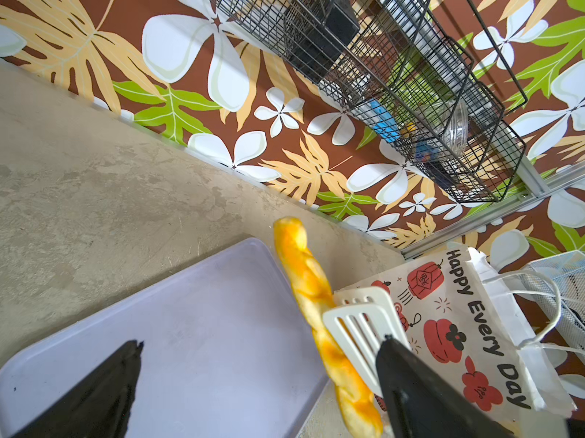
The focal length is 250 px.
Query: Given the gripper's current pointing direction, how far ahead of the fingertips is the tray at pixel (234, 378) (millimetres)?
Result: 145 mm
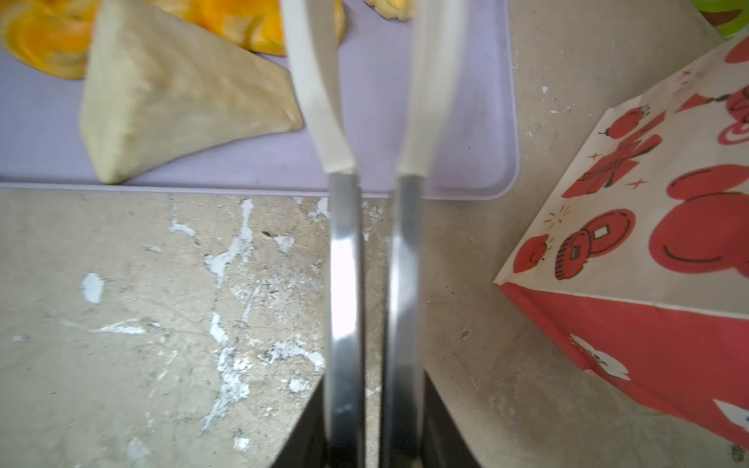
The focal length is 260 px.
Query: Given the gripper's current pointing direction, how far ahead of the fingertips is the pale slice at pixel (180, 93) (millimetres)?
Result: 84 mm
